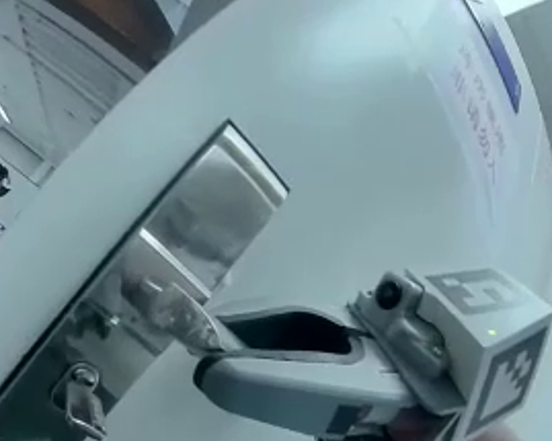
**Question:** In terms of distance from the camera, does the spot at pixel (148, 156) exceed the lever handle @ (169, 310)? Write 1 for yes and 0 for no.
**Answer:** 1

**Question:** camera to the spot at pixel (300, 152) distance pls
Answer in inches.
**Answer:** The depth is 10.2 inches.

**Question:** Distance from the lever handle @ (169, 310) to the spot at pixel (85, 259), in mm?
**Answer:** It's about 70 millimeters.

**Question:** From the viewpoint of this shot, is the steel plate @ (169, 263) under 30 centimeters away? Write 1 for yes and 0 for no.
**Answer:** 1

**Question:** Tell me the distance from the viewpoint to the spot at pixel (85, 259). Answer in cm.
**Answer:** About 15.6 centimeters from the camera.

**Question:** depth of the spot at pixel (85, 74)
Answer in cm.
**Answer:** Maybe 257.6 centimeters.

